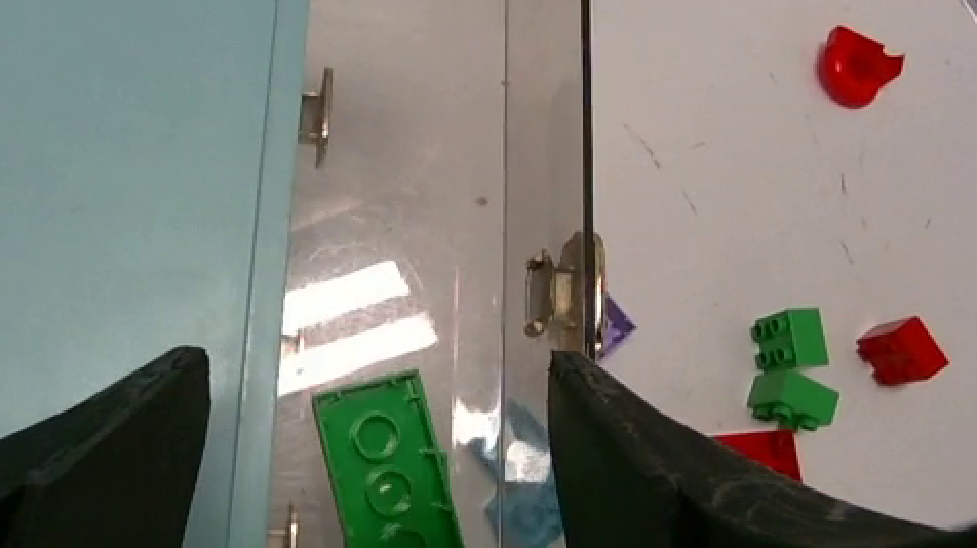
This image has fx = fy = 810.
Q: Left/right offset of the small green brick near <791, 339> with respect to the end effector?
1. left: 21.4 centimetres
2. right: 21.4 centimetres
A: 2
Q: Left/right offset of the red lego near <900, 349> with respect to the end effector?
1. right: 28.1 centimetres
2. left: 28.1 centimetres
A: 1
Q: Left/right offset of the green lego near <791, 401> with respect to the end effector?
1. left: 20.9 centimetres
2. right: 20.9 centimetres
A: 2
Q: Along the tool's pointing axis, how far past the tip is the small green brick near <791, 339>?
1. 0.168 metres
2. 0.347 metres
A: 1
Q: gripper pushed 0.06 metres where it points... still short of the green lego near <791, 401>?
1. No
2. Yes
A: 2
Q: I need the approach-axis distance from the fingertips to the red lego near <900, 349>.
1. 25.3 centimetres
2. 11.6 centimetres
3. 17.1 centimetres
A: 3
